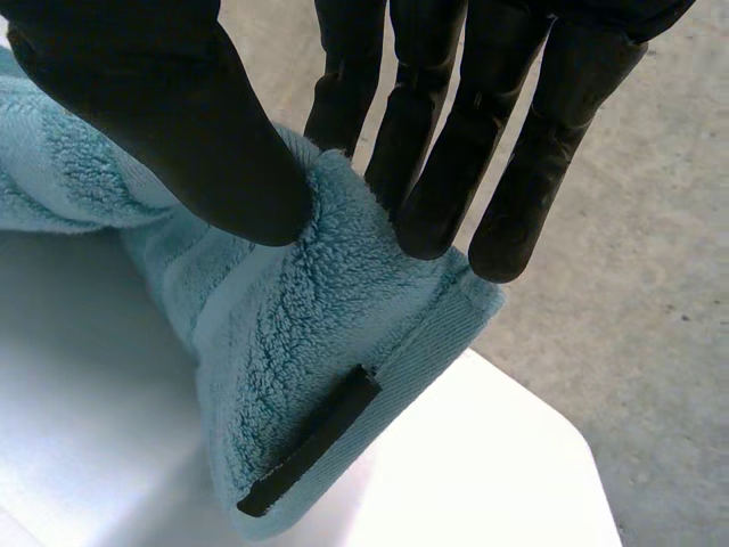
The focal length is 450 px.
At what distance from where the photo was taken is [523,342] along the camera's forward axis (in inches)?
25.85

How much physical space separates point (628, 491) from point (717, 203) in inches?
16.66

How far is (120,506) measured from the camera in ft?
0.699

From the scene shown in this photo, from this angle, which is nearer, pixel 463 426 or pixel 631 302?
pixel 463 426

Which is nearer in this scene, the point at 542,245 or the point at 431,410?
the point at 431,410

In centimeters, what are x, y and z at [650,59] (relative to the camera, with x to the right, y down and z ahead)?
(35.4, -25.6, 54.2)

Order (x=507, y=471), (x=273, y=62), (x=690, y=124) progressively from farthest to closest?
(x=273, y=62) > (x=690, y=124) > (x=507, y=471)

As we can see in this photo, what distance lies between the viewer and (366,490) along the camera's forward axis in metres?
0.315

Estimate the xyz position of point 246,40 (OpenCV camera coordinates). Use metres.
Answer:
(-0.176, -0.354, 0.687)

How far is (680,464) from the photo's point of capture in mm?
624

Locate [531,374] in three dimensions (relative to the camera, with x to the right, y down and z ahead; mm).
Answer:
(253, 155, 662)

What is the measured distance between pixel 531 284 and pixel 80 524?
580mm

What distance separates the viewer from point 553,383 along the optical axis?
655 mm

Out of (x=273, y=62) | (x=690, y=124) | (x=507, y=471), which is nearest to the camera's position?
(x=507, y=471)

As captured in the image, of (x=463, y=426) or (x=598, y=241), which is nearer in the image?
(x=463, y=426)

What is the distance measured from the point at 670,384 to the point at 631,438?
9.6 centimetres

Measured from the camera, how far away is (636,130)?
562mm

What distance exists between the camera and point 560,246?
2.019 feet

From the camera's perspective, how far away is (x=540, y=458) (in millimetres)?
503

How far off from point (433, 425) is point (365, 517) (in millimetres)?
156

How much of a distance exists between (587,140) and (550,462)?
0.402 metres

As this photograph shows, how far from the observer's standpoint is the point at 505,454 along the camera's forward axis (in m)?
0.468

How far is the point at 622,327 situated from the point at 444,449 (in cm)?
35.7
